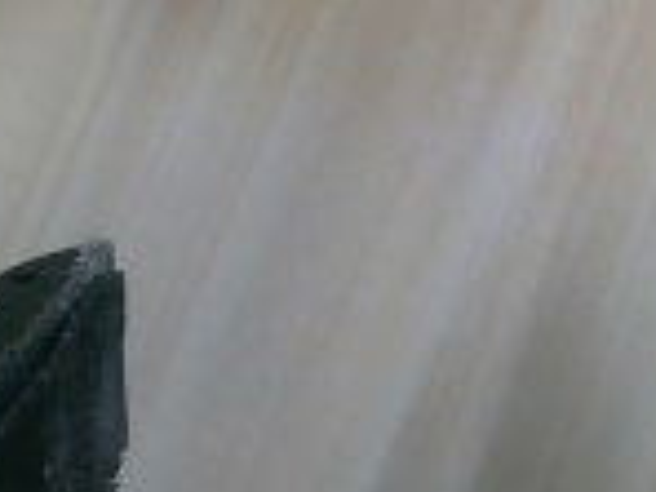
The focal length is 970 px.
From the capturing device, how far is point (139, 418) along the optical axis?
16.5 centimetres

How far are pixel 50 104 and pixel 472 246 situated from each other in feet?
0.277

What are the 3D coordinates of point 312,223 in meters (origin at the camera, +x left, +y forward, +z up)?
(0.002, 0.172, 0.004)

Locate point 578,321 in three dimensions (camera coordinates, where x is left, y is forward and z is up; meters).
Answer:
(-0.043, 0.161, -0.013)

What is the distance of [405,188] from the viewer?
0.172m

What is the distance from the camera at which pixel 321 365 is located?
164mm

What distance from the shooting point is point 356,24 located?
183 mm

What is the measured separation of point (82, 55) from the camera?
188 millimetres

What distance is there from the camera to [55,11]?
0.192m

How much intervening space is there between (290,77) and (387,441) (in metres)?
0.070

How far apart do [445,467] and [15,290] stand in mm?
89

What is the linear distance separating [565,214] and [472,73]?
3.2 centimetres

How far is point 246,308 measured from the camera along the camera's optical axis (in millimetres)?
169

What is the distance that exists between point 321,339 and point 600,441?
0.162 feet

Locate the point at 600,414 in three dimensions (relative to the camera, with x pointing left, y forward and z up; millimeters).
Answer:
(-45, 156, -28)

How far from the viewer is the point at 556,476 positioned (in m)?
0.154

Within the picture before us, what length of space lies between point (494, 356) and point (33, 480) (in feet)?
0.322

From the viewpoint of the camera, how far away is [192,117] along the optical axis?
181 millimetres
